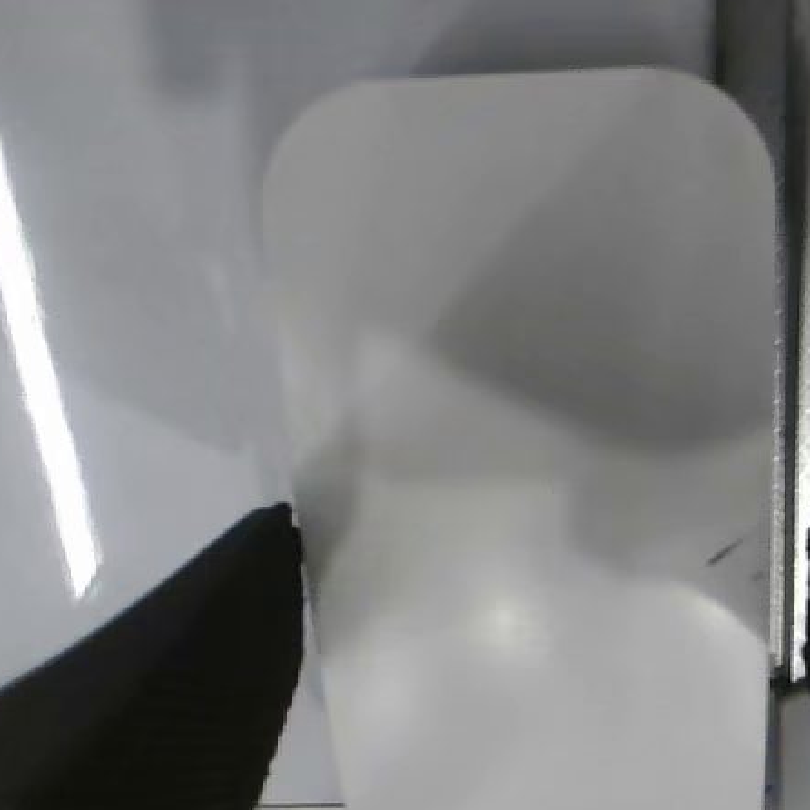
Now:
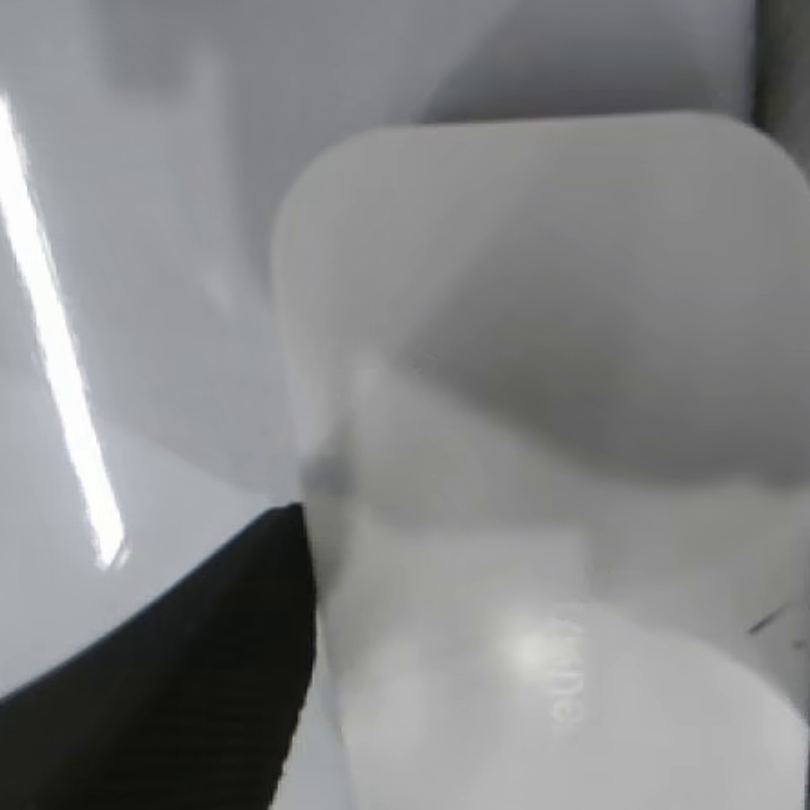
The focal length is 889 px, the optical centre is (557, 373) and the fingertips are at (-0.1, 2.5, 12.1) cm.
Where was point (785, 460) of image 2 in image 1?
[740, 405]
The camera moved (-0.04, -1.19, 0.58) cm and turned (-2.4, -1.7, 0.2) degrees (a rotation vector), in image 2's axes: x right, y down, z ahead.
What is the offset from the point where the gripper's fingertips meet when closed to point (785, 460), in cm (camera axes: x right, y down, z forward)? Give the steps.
Same point in image 1: (740, 405)
Lens distortion: small
With the camera's turn undone = (740, 405) rotated by (2.4, 1.7, -0.2) degrees = (768, 367)
Disparity in y = 367 − 460 = -93 px
Pixels from centre = 367 − 373 = -6 px
Depth = (focal length × move down − pixels from centre × move ahead) ÷ disparity = (889 × (-1.19) − (-6) × 0.58) ÷ (-93) = (-1057.91 − (-3.48)) ÷ (-93) = -1054.43 ÷ (-93) = 11.3 cm
Right of the camera = (x − centre x) × depth ÷ focal length = (785 − 557) × 11.3 ÷ 889 = 2.9 cm
Down from the camera = (y − centre y) × depth ÷ focal length = (460 − 373) × 11.3 ÷ 889 = 1.1 cm
From the fingertips = (right, down, depth) − fingertips = (2.9, 1.1, 11.3) − (-0.1, 2.5, 12.1) = (3.0, -1.4, -0.8) cm
Is that point where the fingertips would close? maybe
